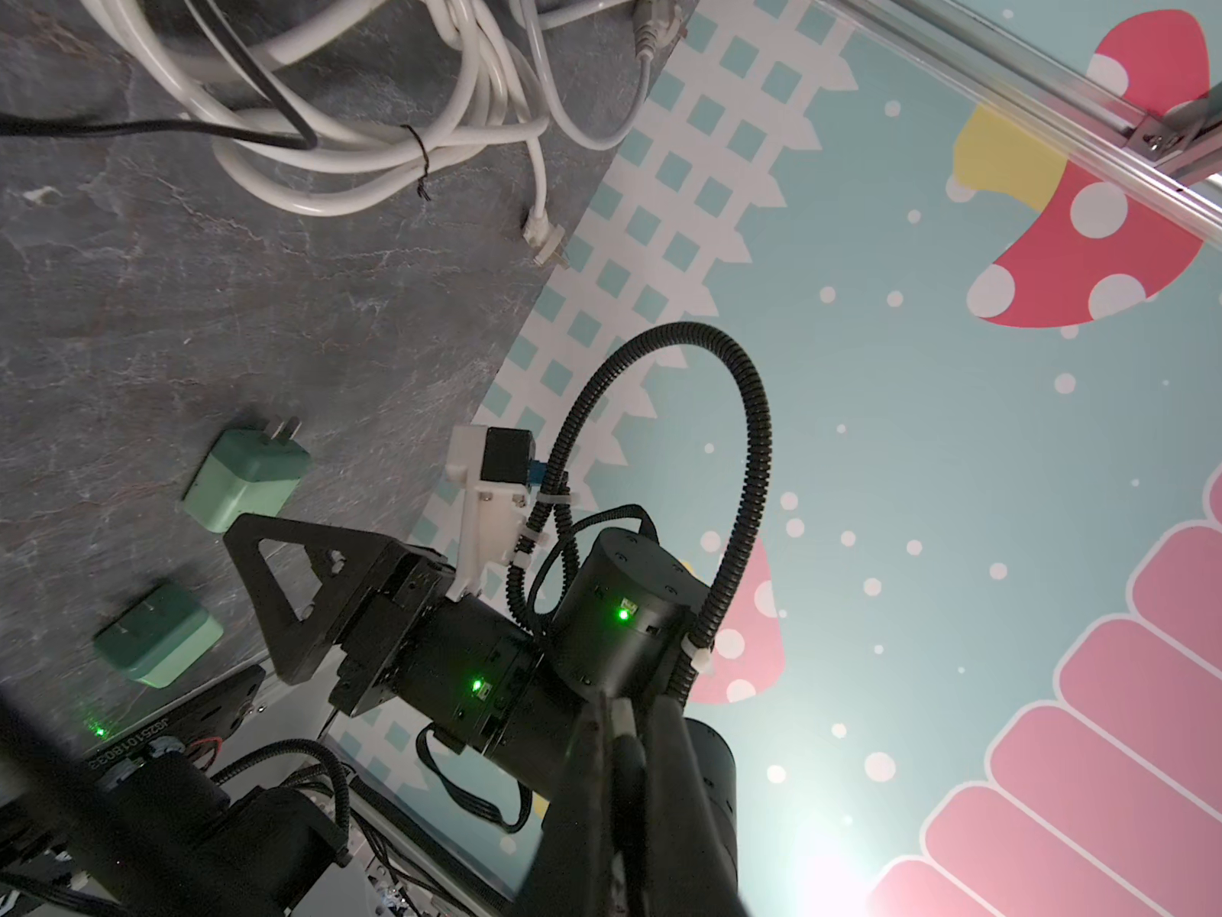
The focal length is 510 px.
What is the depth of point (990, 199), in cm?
49.3
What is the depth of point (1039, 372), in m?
0.495
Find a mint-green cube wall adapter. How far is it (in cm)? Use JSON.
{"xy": [153, 641], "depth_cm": 27.0}
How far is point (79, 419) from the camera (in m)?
0.198
